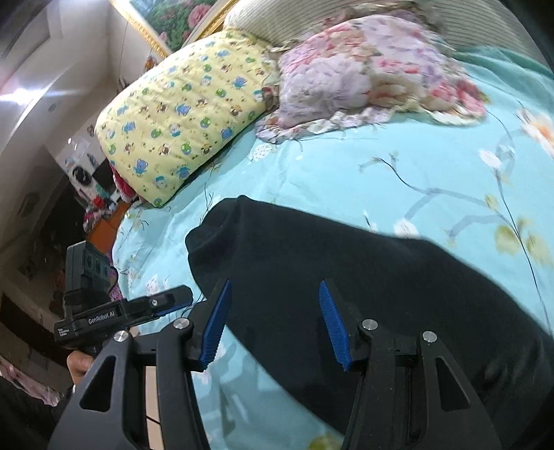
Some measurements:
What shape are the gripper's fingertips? They are flat and narrow, like slanted strips.
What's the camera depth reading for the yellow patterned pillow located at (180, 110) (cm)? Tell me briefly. Estimated at 40.9 cm.
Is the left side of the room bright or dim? Mostly dim, with one bright light
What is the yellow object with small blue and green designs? It is a pillow.
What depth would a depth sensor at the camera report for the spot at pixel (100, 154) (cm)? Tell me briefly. 186.3 cm, roughly.
